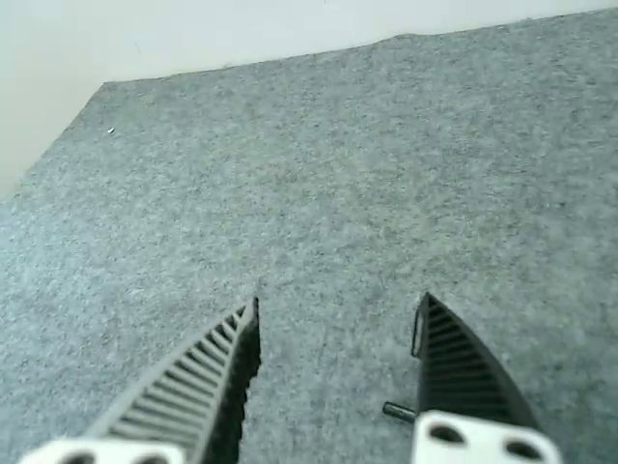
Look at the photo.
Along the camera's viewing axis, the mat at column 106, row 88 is 0.543 m out.
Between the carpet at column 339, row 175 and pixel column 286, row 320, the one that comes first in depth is pixel column 286, row 320.
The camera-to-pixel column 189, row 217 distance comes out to 0.332 m.
